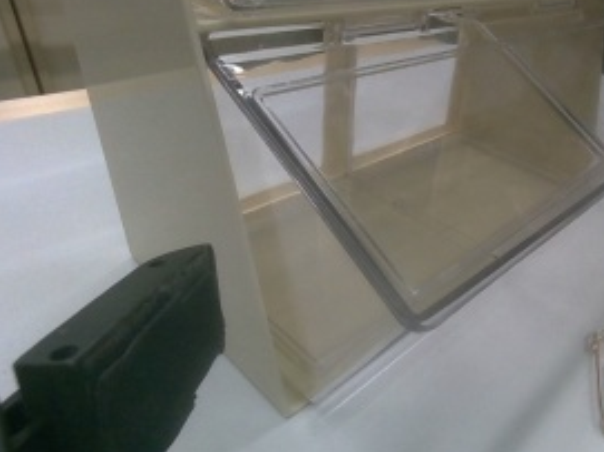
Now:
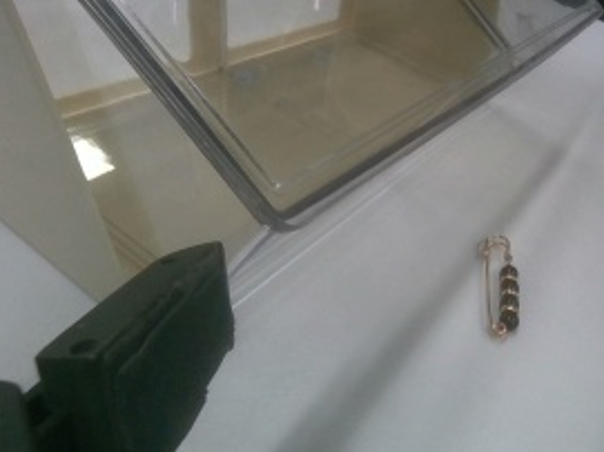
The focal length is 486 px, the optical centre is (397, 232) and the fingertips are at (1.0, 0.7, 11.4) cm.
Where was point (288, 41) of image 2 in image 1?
[403, 146]
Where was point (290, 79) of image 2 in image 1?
[405, 179]
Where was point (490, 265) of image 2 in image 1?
[599, 360]
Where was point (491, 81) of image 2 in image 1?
[595, 187]
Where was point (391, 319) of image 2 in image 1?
[501, 411]
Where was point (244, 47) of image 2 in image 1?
[367, 153]
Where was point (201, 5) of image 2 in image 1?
[333, 117]
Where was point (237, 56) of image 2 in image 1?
[361, 162]
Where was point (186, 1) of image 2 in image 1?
[321, 114]
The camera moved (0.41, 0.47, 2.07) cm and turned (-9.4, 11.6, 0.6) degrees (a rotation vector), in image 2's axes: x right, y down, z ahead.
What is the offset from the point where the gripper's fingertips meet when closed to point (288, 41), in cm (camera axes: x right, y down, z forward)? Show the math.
Match in image 1: (403, 146)
Lens distortion: small, but the point shifts too little to triangulate reliably
Estimated depth ≈ 31.8 cm
Right of the camera = (x - centre x) · depth / focal length = (288 - 397) · 31.8 / 486 = -7.1 cm
Down from the camera = (y - centre y) · depth / focal length = (41 - 232) · 31.8 / 486 = -12.5 cm
Offset = (right, down, depth) - fingertips = (-7.1, -12.5, 31.8) - (1.0, 0.7, 11.4) = (-8.1, -13.2, 20.4) cm
Would closing now pinch that exact spot? no
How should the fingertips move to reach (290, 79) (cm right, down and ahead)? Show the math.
Match in image 1: (405, 179)
Lens distortion: small, but the point shifts too little to triangulate reliably
Estimated depth ≈ 28.9 cm
Right of the camera = (x - centre x) · depth / focal length = (290 - 397) · 28.9 / 486 = -6.4 cm
Down from the camera = (y - centre y) · depth / focal length = (79 - 232) · 28.9 / 486 = -9.1 cm
Offset = (right, down, depth) - fingertips = (-6.4, -9.1, 28.9) - (1.0, 0.7, 11.4) = (-7.4, -9.8, 17.5) cm
Would closing now pinch that exact spot? no
